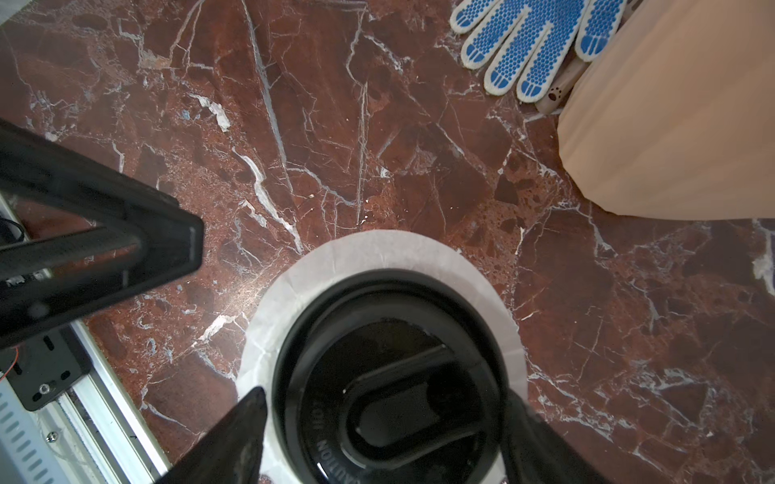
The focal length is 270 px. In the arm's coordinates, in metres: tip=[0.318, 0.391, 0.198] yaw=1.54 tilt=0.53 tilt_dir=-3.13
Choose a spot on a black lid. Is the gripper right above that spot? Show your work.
Black lid: pixel (388, 390)
Spot straight below the gripper: (380, 398)
Error right in the image ~ 0.003 m
Error up in the image ~ 0.005 m
Image right, in the arm's axes = (cos(yaw), sin(yaw)) = (cos(1.54), sin(1.54)) = (0.031, 1.000)
Image up, in the arm's axes = (-sin(yaw), cos(yaw)) = (-1.000, 0.031)
Move = error right * image right + error up * image up = 0.003 * (0.031, 1.000) + 0.005 * (-1.000, 0.031) = (-0.005, 0.003) m
New position = tip + move = (0.318, 0.391) + (-0.005, 0.003) = (0.313, 0.394) m
Distance to move = sqrt((-0.005)**2 + 0.003**2) = 0.006 m
Lined up (within 0.02 m)? 0.006 < 0.02, so yes
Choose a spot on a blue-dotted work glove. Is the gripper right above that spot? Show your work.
Blue-dotted work glove: pixel (534, 27)
Spot straight below the gripper: (380, 398)
Error right in the image ~ 0.154 m
Error up in the image ~ 0.273 m
Image right, in the arm's axes = (cos(yaw), sin(yaw)) = (cos(1.54), sin(1.54)) = (0.031, 1.000)
Image up, in the arm's axes = (-sin(yaw), cos(yaw)) = (-1.000, 0.031)
Move = error right * image right + error up * image up = 0.154 * (0.031, 1.000) + 0.273 * (-1.000, 0.031) = (-0.268, 0.162) m
New position = tip + move = (0.318, 0.391) + (-0.268, 0.162) = (0.050, 0.553) m
Distance to move = sqrt((-0.268)**2 + 0.162**2) = 0.313 m
Lined up (within 0.02 m)? 0.313 >= 0.02, so no
